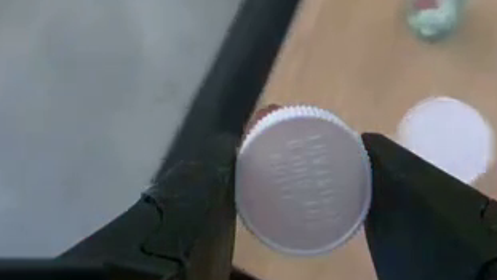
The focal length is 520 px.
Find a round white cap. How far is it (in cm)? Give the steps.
Location: (304, 184)
Opposite edges: (302, 106), (302, 255)
Size in the image = 255 - 106 = 149 px
Actual size ≈ 2.7 cm
Depth = focal length * actual size / size in the image = 520 * 2.7 / 149 = 9.4 cm
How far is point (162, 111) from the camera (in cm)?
126.3
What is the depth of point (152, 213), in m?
0.07
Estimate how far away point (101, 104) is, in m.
1.30
